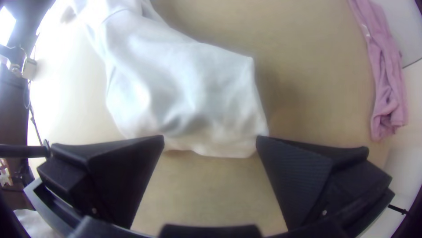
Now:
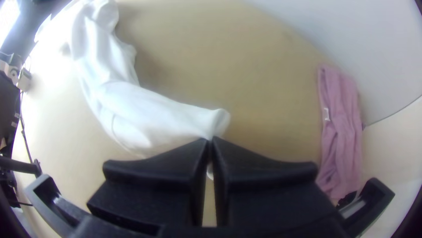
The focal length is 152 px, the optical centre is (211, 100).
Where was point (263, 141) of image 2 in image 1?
[315, 46]
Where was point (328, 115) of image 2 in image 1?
[368, 32]
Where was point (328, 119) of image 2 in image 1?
[369, 35]
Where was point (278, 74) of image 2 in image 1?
out of view
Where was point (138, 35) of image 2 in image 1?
out of view
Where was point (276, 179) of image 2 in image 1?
on the gripper
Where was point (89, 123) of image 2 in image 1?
[96, 65]
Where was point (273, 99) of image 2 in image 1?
[311, 6]
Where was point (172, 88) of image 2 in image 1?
[195, 0]
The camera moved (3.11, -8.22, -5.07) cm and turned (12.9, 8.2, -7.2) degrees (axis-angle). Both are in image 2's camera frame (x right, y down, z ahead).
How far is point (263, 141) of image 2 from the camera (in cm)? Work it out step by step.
Match in image 1: (315, 46)
Lens distortion: too large to triangulate
Estimated depth ≈ 23.1 cm
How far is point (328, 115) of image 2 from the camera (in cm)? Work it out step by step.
Match in image 1: (368, 32)
Lens distortion: too large to triangulate
Estimated depth ≈ 24.2 cm
